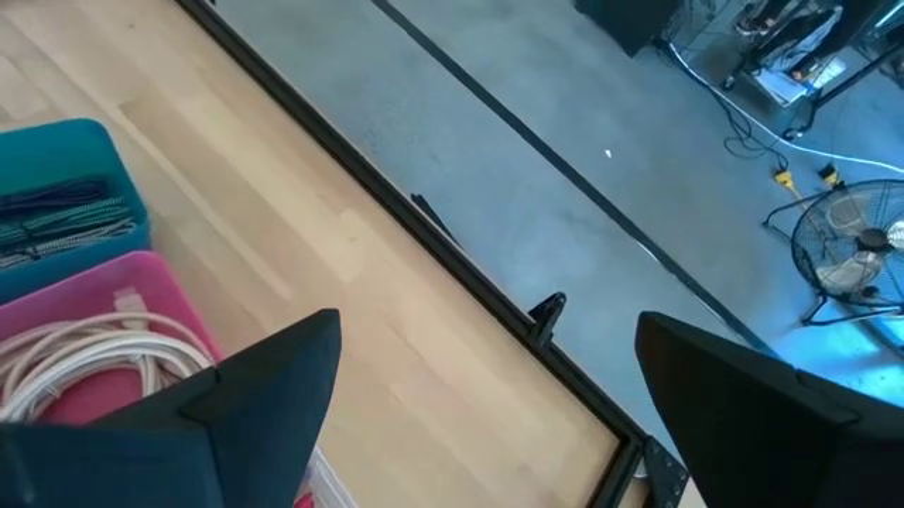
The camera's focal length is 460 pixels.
The side-to-side move that centers the gripper on the pink bin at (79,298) is 30.7 cm to the left.
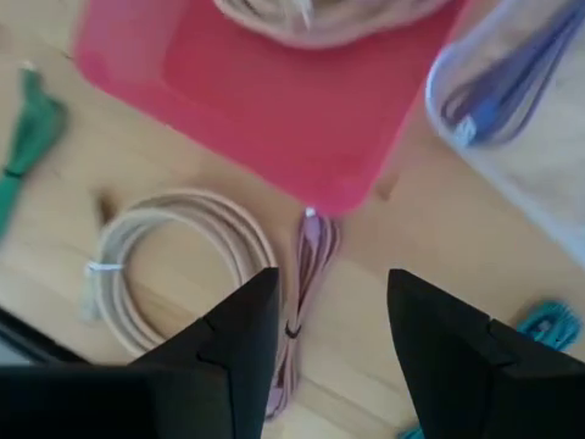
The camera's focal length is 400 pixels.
The side-to-side move that centers the gripper on the pink bin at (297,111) is 1.3 cm to the left.
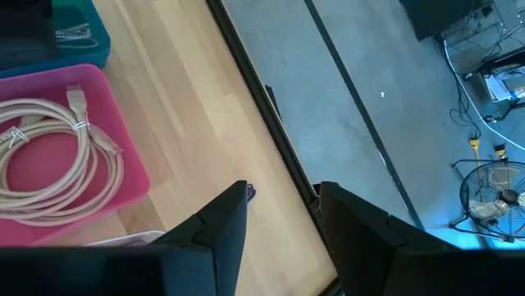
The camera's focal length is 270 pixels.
The side-to-side move that centers the gripper on the pink bin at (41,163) is 30.0 cm to the left.
